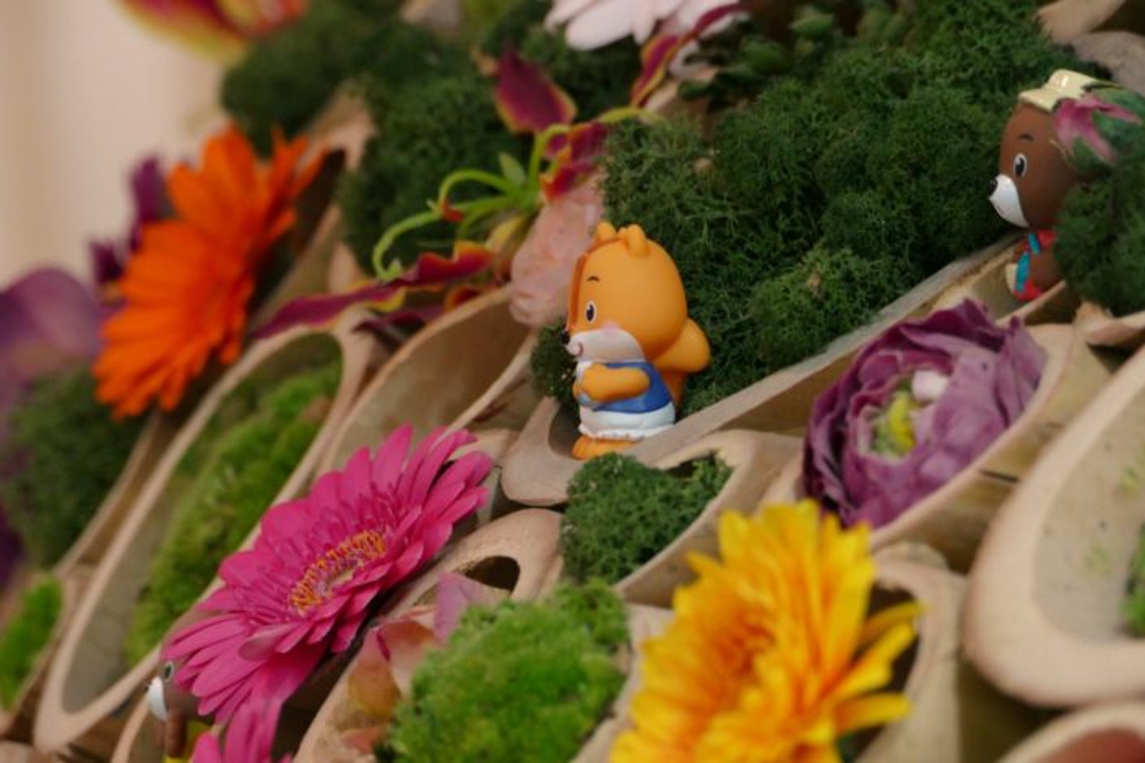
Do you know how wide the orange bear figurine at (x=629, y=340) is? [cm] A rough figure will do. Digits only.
3
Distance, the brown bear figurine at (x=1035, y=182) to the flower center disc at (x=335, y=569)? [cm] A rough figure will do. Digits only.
20
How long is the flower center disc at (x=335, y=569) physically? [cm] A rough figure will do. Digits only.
3
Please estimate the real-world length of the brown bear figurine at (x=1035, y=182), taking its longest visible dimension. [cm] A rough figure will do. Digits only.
5
